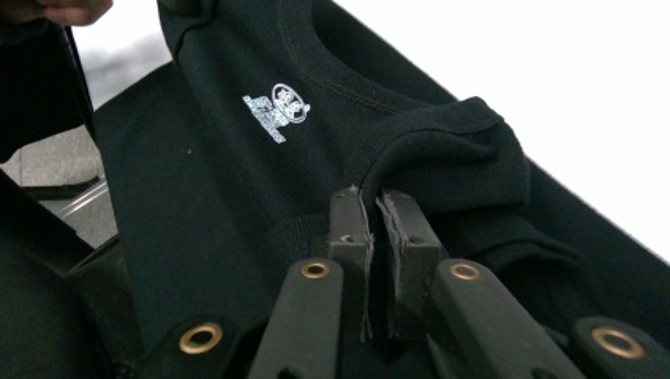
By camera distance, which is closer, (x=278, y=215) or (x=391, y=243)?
(x=391, y=243)

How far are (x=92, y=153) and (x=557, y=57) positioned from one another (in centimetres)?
150.2

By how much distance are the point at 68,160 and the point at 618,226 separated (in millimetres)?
1629

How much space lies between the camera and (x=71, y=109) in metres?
1.104

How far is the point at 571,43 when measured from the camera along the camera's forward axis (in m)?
0.191

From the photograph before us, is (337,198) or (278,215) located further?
(278,215)

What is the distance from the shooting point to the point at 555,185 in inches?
5.90

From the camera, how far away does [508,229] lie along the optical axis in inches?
3.93

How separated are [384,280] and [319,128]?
0.215ft

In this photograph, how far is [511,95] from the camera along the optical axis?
184mm

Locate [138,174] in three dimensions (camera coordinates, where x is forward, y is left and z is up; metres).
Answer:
(0.231, 0.132, 0.010)

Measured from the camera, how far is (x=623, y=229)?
0.140m

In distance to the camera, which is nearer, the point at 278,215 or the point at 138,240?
the point at 278,215

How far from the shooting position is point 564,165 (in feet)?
0.521

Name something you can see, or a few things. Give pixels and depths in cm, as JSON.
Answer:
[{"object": "ribbed neckline", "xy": [340, 75], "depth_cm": 13.7}]

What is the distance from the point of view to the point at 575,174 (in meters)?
0.155

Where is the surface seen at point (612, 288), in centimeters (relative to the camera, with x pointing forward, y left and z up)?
(12.5, -10.2, -3.6)

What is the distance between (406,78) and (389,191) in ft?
0.423
